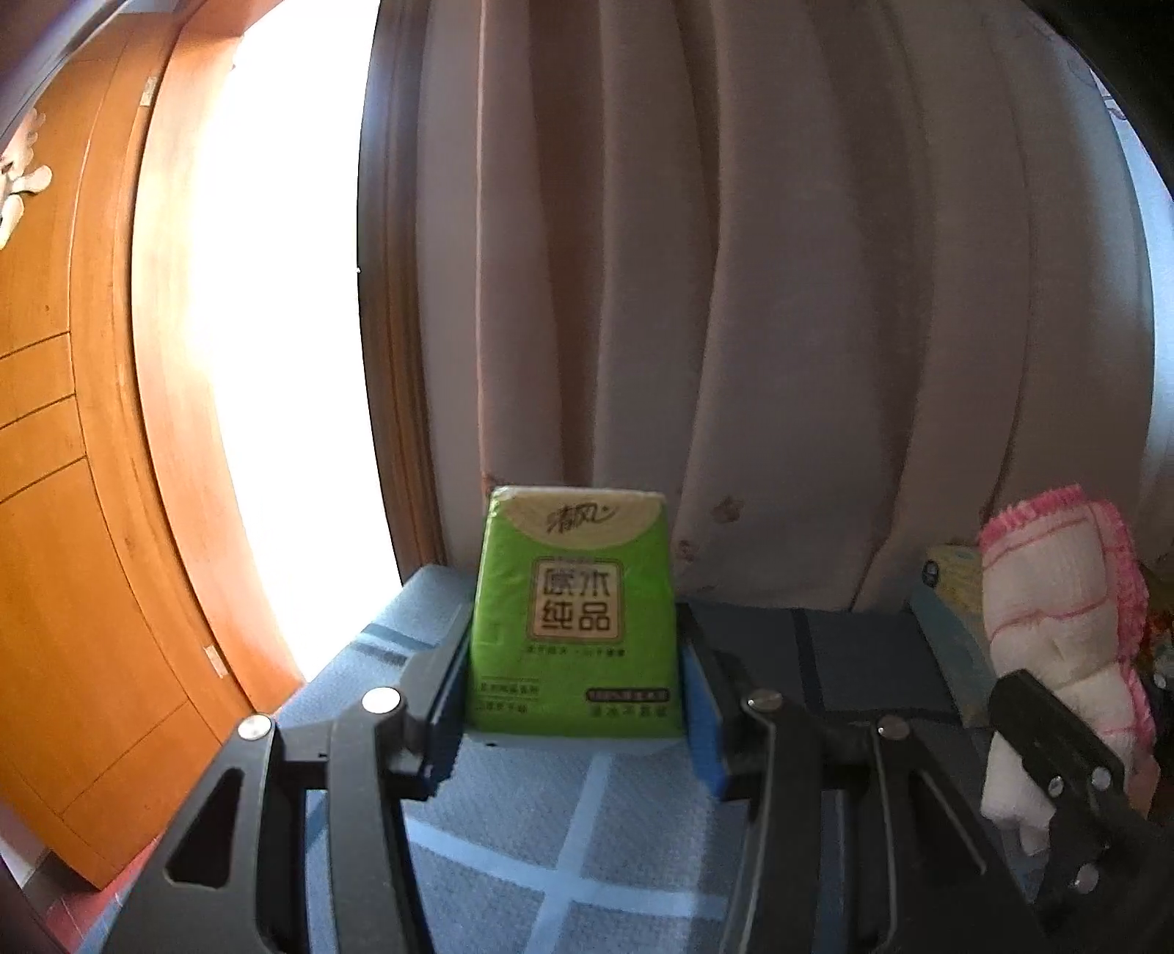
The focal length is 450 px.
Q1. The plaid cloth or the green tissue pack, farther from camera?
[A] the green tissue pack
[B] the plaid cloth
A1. B

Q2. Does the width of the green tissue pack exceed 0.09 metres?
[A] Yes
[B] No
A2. B

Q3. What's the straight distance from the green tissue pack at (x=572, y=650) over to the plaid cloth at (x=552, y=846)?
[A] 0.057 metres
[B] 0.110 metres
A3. B

